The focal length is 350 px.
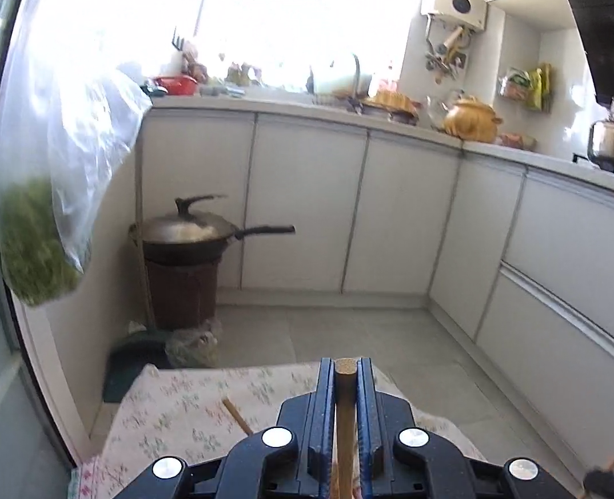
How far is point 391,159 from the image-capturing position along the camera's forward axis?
4.145 feet

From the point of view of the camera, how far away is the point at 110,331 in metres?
0.913

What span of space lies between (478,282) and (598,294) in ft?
1.707

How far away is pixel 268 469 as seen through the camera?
0.228 feet

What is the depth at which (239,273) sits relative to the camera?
1.328 metres

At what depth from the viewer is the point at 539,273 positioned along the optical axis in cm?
86.1

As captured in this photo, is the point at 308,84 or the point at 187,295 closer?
the point at 187,295

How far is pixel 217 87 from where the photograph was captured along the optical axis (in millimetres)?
1534

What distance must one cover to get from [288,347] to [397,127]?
876 millimetres

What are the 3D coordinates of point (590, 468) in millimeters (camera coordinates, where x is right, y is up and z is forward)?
(708, -545, 539)

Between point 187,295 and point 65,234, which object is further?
point 187,295

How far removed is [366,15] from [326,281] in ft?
4.841

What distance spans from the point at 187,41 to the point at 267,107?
0.739 meters

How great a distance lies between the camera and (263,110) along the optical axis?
113.3 cm

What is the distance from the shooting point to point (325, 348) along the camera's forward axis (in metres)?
1.197

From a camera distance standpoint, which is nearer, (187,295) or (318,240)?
(187,295)

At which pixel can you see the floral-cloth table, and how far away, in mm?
(188, 413), 496 mm

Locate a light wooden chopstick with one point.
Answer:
(345,441)

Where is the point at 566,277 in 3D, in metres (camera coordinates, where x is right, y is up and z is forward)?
(0.689, -0.061, 0.756)
